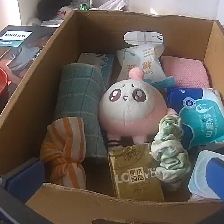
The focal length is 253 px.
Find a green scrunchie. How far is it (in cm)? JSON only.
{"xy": [170, 144], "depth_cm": 26.8}
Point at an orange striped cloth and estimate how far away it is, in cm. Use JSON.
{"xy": [65, 148], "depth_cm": 28.2}
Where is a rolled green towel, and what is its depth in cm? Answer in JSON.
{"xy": [79, 100], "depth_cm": 34.1}
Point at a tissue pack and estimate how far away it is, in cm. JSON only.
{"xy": [133, 175], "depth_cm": 27.9}
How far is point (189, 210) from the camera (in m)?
0.18
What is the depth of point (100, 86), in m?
0.38
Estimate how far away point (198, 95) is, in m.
0.39
